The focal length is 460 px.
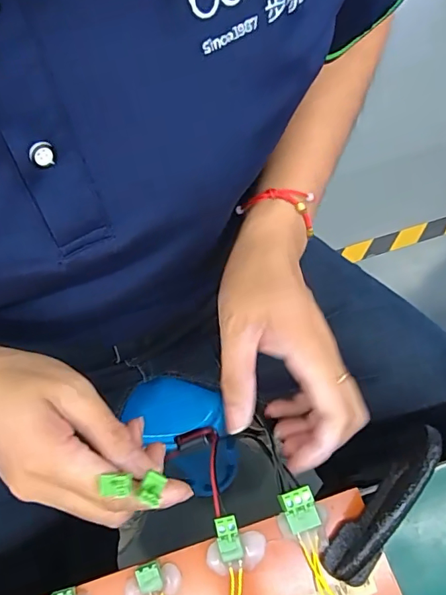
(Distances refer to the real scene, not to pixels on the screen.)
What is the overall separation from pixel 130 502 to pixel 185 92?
0.203 meters

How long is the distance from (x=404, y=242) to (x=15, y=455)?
45.33 inches

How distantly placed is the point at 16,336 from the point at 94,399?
0.317 ft

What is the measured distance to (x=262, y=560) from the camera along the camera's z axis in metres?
0.239

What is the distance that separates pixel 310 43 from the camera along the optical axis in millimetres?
239

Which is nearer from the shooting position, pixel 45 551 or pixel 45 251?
pixel 45 251

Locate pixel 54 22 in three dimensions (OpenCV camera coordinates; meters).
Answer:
(-0.063, -0.100, 0.182)

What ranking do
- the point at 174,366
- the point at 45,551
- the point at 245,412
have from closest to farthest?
the point at 245,412 < the point at 45,551 < the point at 174,366

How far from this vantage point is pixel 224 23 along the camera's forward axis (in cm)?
21.0

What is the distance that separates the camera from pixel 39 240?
0.750ft

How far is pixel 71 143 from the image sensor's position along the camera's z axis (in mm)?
211

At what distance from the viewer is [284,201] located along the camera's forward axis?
1.069 ft

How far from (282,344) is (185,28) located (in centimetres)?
16.4

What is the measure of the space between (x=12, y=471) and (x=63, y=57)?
192 mm

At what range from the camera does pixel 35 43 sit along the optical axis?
0.182 meters

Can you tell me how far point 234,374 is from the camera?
0.280 meters

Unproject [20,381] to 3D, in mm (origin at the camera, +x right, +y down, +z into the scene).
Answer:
(-111, 46, 244)

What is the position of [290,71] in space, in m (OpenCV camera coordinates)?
(0.032, -0.108, 0.241)

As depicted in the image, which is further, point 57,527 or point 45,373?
point 57,527

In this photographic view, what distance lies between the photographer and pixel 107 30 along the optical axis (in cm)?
19.3

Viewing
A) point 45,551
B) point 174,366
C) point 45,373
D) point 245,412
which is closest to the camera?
point 45,373

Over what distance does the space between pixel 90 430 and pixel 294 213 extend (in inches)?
7.65

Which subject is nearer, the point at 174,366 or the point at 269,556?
the point at 269,556
